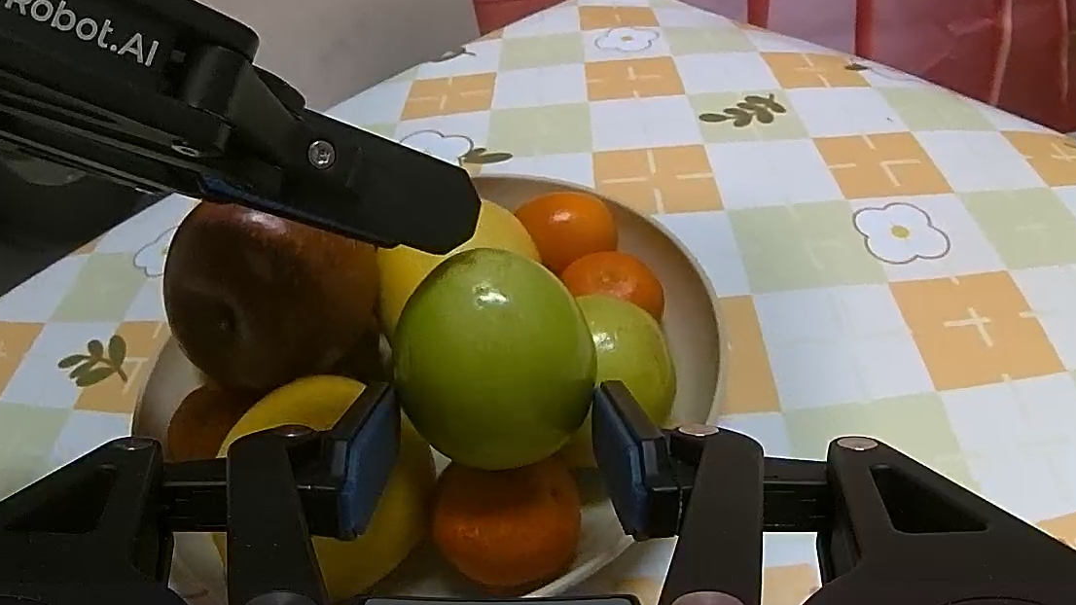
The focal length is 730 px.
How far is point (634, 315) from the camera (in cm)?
19.2
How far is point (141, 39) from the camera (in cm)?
8.1
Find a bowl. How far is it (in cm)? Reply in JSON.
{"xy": [694, 327], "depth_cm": 21.9}
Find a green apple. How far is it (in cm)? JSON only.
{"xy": [493, 348], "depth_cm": 12.7}
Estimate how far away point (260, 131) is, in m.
0.102
